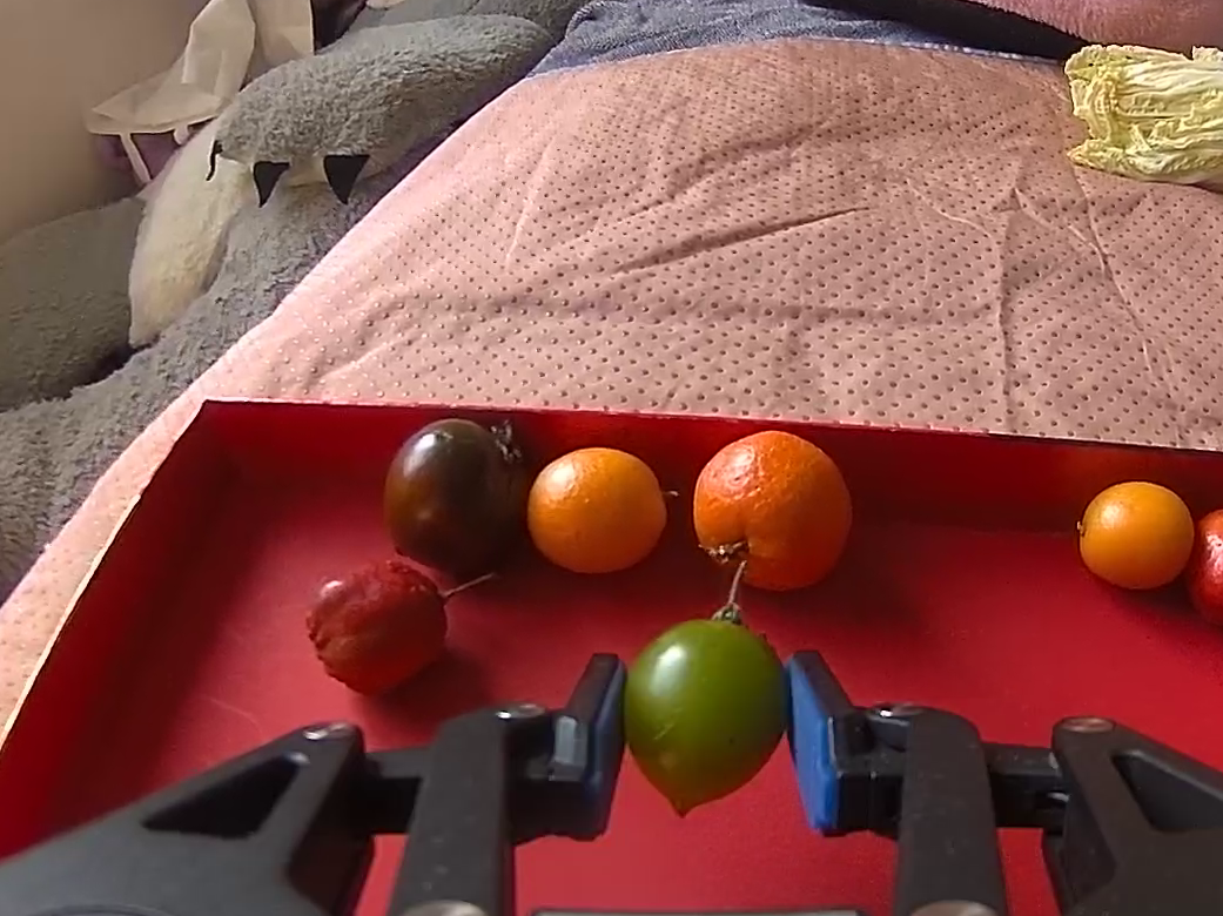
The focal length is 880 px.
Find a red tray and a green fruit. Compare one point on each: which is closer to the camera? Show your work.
Red tray: at (963, 599), depth ~ 22.7 cm
Green fruit: at (701, 711), depth ~ 13.5 cm
Compare the depths: 13.5 < 22.7
Answer: green fruit
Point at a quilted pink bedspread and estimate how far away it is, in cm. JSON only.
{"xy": [787, 228], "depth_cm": 35.2}
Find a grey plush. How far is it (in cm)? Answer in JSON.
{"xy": [37, 318], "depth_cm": 69.7}
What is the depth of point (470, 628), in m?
0.221
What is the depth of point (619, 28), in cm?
60.5
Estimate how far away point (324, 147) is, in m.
0.681
